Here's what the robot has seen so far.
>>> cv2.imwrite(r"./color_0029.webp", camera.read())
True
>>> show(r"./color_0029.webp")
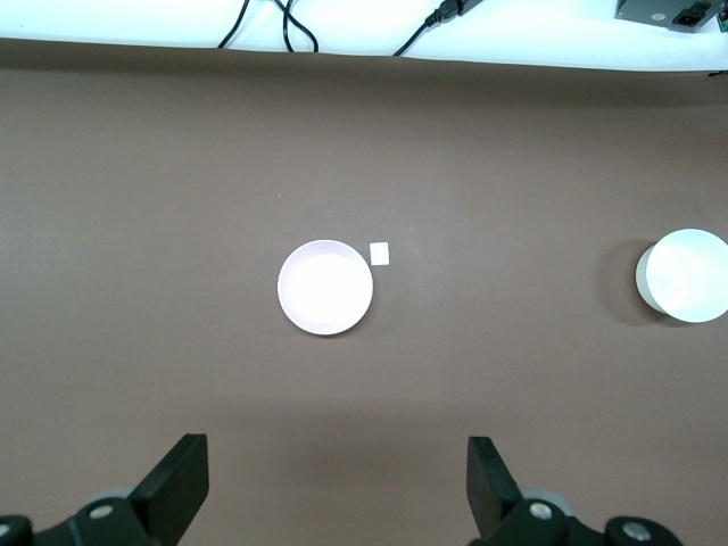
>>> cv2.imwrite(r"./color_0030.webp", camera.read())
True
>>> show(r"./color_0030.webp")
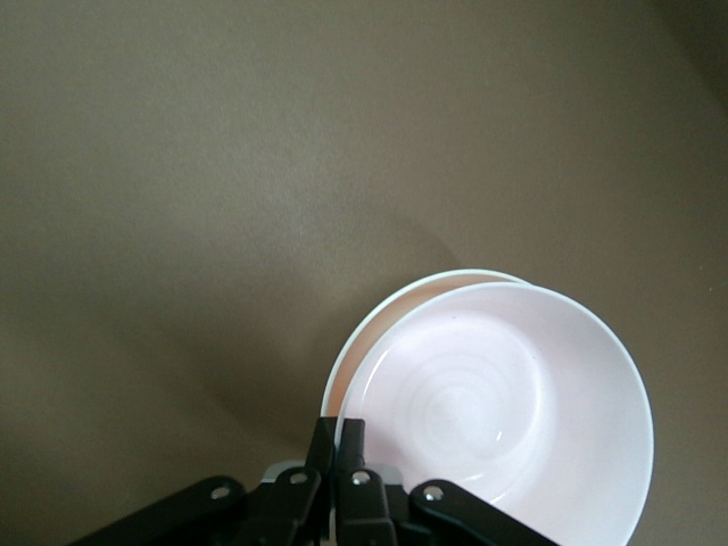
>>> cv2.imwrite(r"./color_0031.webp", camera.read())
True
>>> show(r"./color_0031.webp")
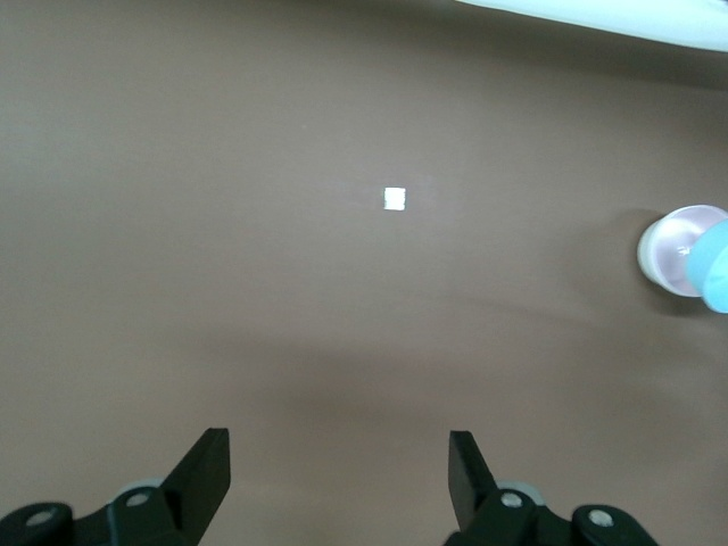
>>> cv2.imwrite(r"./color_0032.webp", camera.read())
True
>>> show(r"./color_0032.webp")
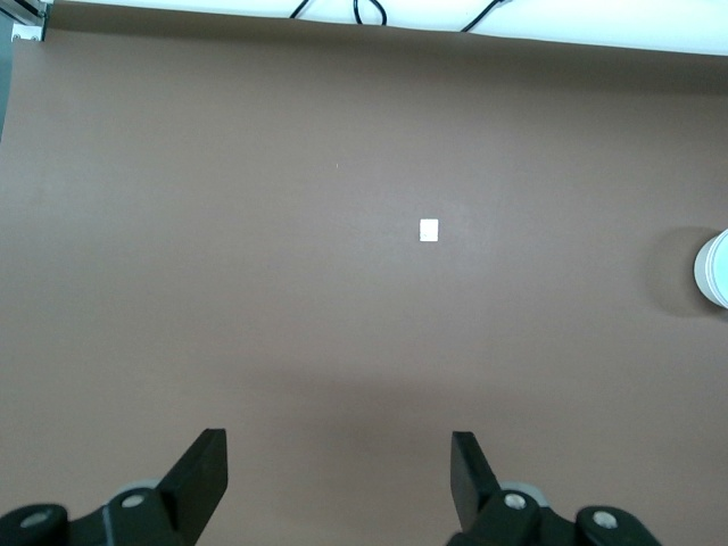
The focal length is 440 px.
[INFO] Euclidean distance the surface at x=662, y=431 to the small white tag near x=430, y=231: 40.5 centimeters
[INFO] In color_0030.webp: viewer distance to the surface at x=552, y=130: 21.4 centimeters
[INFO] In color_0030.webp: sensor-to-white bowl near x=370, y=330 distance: 19.0 centimeters
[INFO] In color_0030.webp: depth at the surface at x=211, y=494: 10.8 centimeters
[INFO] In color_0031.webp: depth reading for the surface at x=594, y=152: 59.8 centimeters
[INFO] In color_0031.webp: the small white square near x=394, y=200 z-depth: 60.8 centimeters
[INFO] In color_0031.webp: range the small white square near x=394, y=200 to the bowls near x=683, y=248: 38.5 centimeters
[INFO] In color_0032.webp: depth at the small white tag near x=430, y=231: 60.7 centimeters
